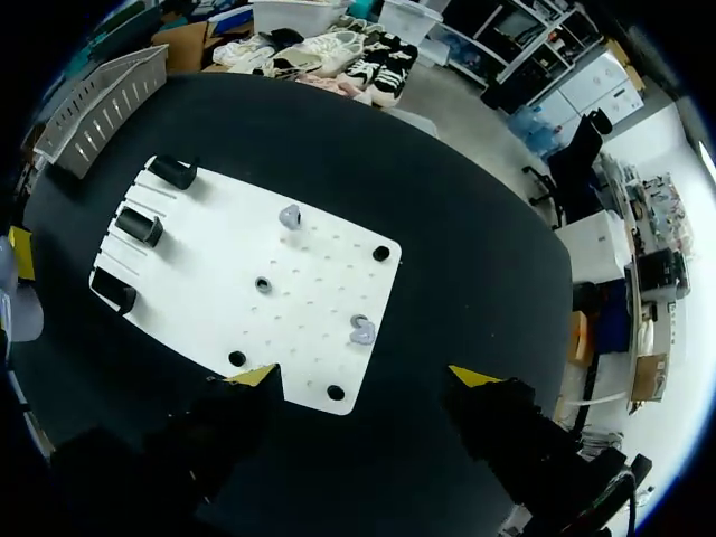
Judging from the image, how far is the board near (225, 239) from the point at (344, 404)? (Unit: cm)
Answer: approx 16.7 centimeters
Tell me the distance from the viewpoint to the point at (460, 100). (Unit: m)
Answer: 1.653 meters.
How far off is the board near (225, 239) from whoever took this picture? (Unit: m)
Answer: About 0.171 meters from the camera.
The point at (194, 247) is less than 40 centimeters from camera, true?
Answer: yes
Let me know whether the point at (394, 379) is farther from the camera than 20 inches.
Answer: no
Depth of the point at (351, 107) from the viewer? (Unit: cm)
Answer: 24.7 centimeters from the camera.
